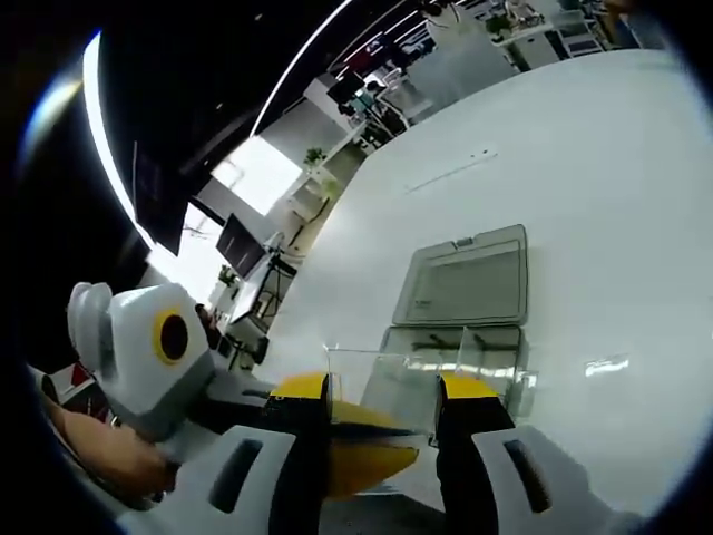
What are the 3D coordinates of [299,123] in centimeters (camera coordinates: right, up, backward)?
(-189.4, 367.2, -479.0)

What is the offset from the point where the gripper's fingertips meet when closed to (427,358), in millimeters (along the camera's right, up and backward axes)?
(52, -52, -140)

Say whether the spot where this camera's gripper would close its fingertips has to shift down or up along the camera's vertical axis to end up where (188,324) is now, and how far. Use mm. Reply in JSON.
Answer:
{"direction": "up", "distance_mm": 27}

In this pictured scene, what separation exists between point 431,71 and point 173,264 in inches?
177.77

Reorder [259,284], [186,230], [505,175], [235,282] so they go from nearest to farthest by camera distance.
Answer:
[505,175], [259,284], [235,282], [186,230]

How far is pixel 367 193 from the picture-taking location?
0.82 meters

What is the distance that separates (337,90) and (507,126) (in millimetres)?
3785

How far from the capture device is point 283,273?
42.90 inches

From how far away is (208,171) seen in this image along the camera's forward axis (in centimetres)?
362.1

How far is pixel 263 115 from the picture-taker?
382.1 cm

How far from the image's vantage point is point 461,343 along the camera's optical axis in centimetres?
19.2

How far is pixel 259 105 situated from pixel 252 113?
8.19 inches

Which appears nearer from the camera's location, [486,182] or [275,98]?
[486,182]

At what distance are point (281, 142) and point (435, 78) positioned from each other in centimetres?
497.2

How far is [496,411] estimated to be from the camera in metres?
0.06

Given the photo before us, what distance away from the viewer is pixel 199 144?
8.890ft

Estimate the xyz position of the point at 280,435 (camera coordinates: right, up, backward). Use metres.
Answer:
(-0.028, -0.048, -0.052)

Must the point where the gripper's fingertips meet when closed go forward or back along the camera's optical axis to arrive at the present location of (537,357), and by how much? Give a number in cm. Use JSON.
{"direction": "forward", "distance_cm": 4.5}

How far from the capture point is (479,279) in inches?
9.97

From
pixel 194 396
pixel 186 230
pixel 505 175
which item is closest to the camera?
pixel 194 396

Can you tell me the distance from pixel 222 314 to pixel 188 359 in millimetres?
2679

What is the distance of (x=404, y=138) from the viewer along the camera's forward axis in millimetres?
951

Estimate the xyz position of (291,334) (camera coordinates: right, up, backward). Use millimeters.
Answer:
(-228, -175, -593)

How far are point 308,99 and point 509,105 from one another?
20.790ft

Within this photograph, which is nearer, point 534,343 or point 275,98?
point 534,343

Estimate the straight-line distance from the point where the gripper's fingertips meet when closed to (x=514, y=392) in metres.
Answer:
0.14
